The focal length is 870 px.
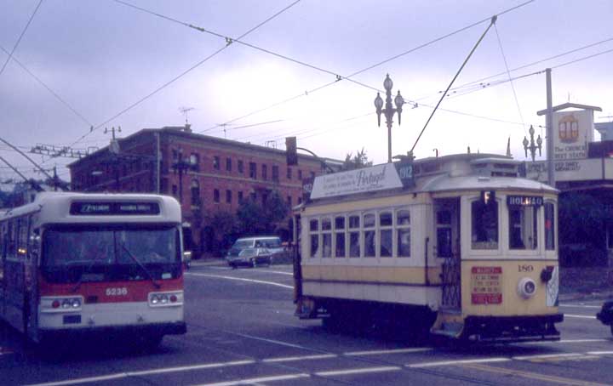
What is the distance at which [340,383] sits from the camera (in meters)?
11.8

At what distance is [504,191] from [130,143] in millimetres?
48958

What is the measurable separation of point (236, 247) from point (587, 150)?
2481cm

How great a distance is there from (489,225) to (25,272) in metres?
8.74

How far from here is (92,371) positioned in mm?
13398

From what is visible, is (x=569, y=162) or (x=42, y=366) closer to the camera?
(x=42, y=366)

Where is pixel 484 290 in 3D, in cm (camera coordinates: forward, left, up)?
(1547, -318, -174)

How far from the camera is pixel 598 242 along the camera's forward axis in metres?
40.6

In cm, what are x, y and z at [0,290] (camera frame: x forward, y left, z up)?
(2000, 706, -225)

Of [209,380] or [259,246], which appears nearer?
[209,380]

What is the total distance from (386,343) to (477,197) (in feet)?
11.4

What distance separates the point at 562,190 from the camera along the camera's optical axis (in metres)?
44.9

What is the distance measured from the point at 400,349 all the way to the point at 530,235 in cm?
325

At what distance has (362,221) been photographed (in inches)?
734

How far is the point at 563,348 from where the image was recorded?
1598 cm

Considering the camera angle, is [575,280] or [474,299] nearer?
[474,299]

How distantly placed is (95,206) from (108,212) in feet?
0.82

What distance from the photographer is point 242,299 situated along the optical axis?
33.9 m

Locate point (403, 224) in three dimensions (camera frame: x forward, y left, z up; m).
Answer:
(17.12, -1.91, -0.61)

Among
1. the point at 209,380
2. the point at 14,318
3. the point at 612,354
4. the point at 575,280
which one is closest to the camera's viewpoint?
the point at 209,380

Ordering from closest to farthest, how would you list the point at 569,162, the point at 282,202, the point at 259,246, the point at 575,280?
1. the point at 575,280
2. the point at 569,162
3. the point at 259,246
4. the point at 282,202

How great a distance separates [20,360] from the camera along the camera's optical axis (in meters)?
15.1

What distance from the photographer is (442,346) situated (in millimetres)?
16422
